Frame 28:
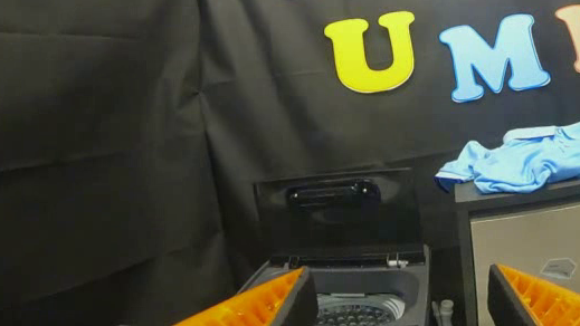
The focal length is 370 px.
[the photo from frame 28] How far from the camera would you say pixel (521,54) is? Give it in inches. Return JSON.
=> {"result_in": 40.2}
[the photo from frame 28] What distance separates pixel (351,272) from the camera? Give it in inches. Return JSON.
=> {"result_in": 29.3}
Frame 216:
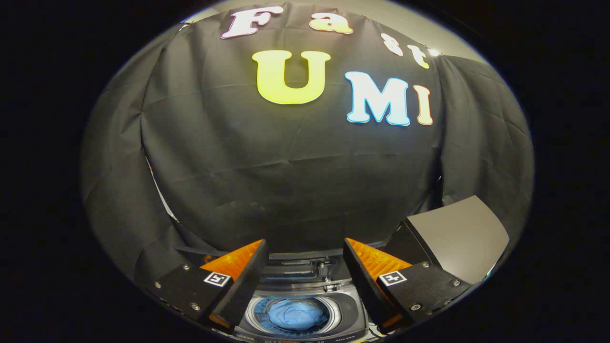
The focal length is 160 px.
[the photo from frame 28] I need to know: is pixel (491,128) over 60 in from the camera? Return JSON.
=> {"result": false}
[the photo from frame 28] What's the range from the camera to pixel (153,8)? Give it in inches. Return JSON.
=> {"result_in": 37.1}
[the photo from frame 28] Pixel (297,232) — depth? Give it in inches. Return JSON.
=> {"result_in": 33.0}
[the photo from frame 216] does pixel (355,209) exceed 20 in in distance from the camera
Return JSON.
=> {"result": true}
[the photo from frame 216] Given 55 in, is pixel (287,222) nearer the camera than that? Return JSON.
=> {"result": true}
